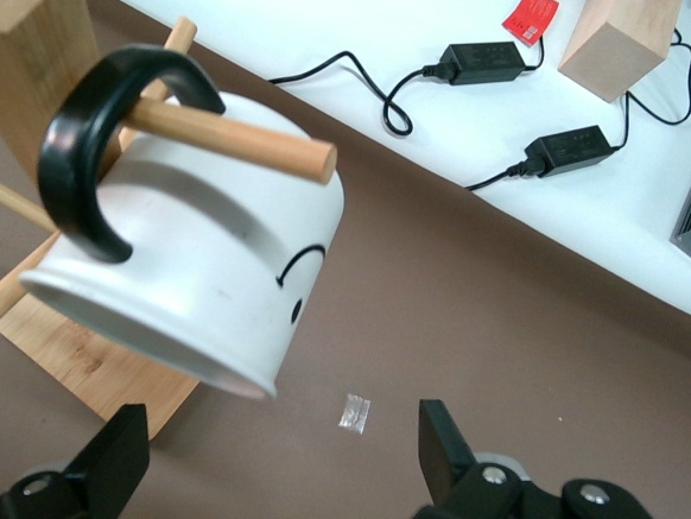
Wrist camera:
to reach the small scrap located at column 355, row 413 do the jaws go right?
yes
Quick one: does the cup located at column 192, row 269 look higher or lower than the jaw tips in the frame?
higher
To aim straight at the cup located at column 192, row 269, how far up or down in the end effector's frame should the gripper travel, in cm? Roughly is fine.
6 cm up
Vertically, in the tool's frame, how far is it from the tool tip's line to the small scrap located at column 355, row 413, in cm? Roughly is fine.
12 cm down
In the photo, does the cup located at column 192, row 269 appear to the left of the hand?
yes
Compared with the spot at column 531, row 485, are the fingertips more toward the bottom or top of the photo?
top
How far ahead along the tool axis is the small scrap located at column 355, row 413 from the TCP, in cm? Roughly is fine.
24 cm
